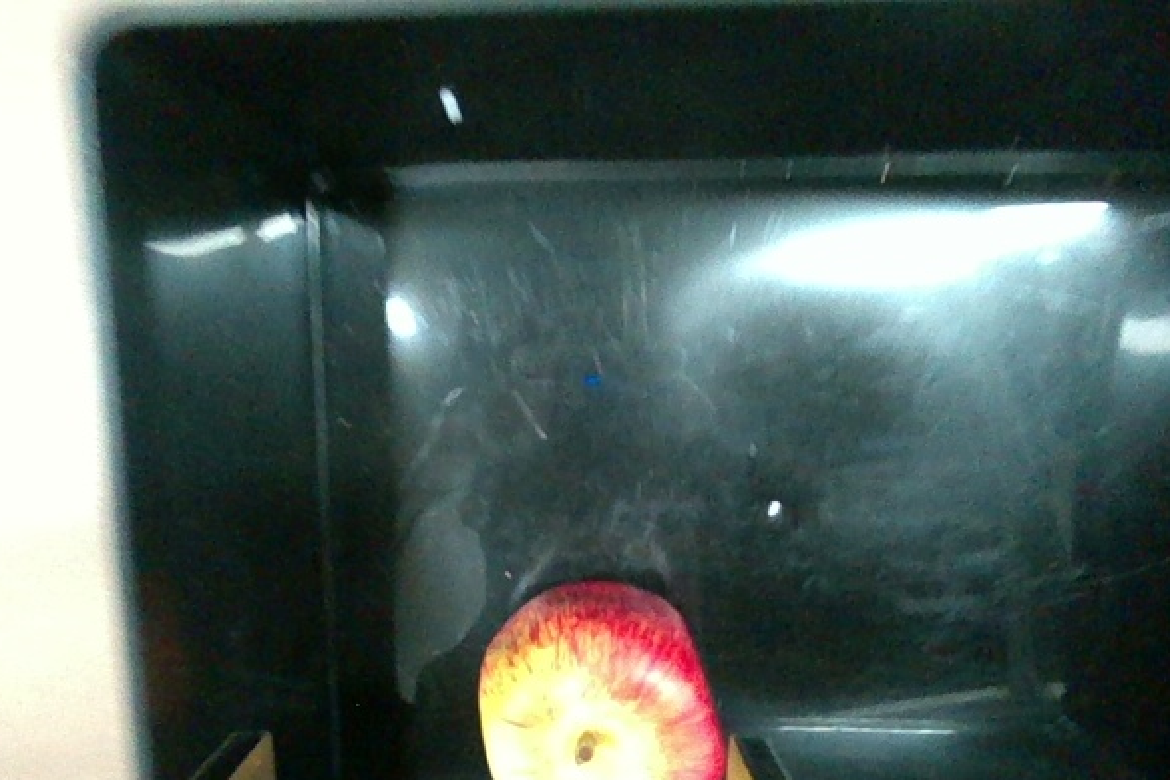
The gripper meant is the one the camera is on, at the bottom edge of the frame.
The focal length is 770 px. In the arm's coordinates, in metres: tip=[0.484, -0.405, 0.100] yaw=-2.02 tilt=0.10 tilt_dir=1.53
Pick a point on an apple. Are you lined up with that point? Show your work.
Apple: pixel (601, 719)
Where the gripper would land: (522, 707)
Offset right in the image ≈ 0.020 m
Offset up in the image ≈ -0.003 m
Image right, in the arm's axes = (cos(yaw), sin(yaw)) = (cos(-2.02), sin(-2.02)) = (-0.434, -0.901)
Image up, in the arm's axes = (-sin(yaw), cos(yaw)) = (0.901, -0.434)
Move = offset right * image right + offset up * image up = 0.020 * (-0.434, -0.901) + (-0.003) * (0.901, -0.434) = (-0.011, -0.017) m
Goal = tip + move = (0.484, -0.405) + (-0.011, -0.017) = (0.473, -0.422) m
Distance to move = sqrt((-0.011)^2 + (-0.017)^2) = 0.02025 m
Lined up (within 0.02 m)? 0.02025 >= 0.02, so no
